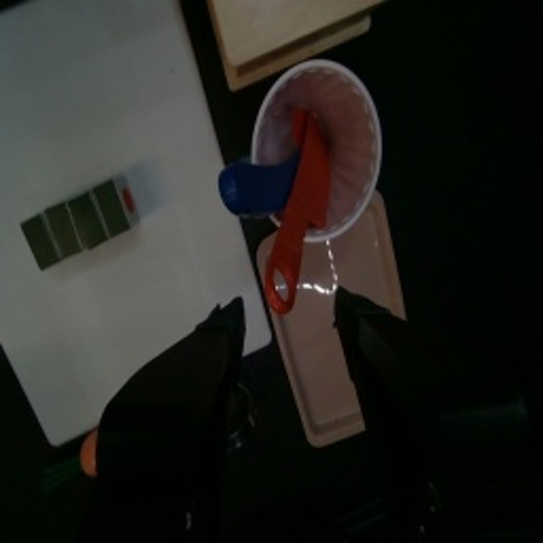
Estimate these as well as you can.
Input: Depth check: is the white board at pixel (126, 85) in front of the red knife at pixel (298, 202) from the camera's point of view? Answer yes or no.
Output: No.
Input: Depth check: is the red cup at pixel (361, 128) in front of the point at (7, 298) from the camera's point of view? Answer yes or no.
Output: Yes.
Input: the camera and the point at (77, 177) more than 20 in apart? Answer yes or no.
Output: No.
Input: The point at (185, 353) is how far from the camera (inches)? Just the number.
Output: 3.8
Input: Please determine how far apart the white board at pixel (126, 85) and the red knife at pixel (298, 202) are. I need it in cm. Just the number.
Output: 19.1
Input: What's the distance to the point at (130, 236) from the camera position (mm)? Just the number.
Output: 330
